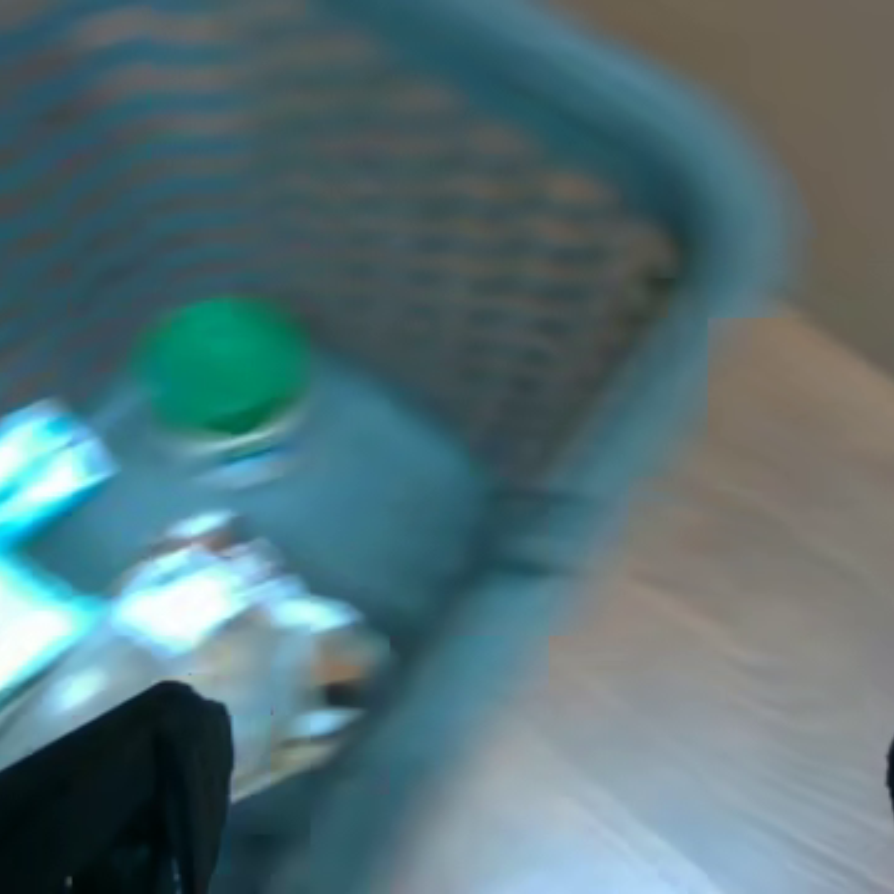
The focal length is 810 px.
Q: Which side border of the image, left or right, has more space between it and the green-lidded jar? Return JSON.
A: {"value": "right"}
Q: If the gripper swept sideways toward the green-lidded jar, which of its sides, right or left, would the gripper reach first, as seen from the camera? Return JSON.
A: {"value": "right"}
